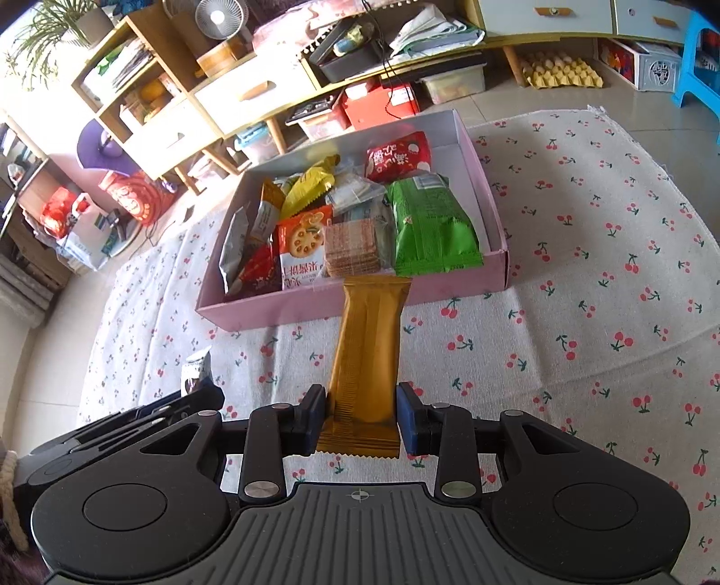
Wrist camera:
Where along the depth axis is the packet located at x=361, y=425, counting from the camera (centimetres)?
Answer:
Roughly 12.6 cm from the viewpoint.
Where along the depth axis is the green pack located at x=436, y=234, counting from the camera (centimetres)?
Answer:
Roughly 19.9 cm from the viewpoint.
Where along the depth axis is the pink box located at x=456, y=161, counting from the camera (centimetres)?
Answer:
Roughly 30.5 cm from the viewpoint.
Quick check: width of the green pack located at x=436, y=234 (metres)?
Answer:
About 0.045 m, judging by the image.
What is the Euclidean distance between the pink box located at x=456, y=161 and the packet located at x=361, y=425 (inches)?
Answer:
About 11.1 in, straight-line.
